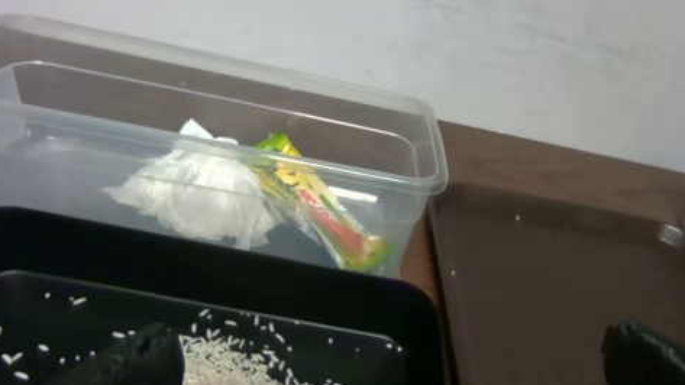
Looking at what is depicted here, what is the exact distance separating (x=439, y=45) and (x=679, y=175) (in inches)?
15.56

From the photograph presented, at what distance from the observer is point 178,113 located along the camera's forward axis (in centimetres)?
39.7

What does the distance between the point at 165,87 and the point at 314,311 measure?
0.22 meters

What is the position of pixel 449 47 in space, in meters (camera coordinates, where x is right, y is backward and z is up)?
(0.133, -0.566, 0.180)

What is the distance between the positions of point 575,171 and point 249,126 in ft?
1.34

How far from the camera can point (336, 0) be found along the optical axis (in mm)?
549

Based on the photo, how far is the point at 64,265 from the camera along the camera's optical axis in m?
0.29

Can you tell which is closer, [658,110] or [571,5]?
[571,5]

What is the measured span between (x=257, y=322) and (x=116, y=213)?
0.11m

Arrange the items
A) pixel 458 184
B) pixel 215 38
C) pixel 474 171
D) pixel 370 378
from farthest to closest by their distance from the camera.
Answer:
pixel 215 38, pixel 474 171, pixel 458 184, pixel 370 378

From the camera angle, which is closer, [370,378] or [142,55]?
[370,378]

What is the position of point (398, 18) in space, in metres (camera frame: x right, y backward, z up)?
(0.068, -0.554, 0.209)

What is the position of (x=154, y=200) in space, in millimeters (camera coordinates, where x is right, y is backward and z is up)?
(-112, -296, -5)

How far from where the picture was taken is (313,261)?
31.8 cm

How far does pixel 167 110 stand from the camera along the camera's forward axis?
0.40 m

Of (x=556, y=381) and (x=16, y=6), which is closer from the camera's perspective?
(x=556, y=381)

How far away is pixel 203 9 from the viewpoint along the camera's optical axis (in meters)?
0.57

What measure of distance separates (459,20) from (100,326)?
18.81 inches

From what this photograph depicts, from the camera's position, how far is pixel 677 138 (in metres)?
0.60

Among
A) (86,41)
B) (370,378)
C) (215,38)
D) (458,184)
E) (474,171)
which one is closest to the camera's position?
(370,378)

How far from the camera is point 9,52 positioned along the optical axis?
0.36 meters

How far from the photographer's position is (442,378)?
0.24 meters

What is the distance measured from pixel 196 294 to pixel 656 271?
404 millimetres
